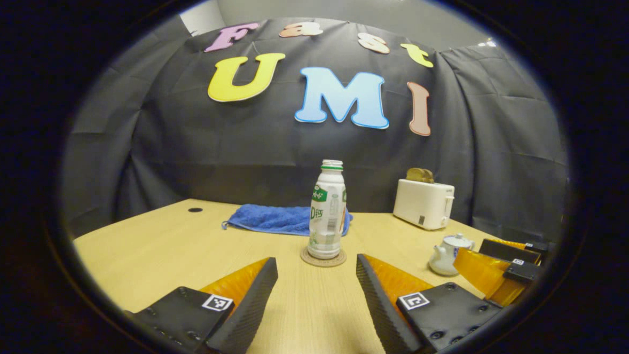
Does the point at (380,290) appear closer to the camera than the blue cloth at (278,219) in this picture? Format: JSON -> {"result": true}
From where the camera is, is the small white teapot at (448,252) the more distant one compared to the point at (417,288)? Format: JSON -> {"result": true}
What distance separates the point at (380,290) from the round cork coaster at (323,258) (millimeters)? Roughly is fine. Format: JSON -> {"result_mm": 252}
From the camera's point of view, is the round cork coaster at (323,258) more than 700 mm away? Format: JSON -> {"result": false}
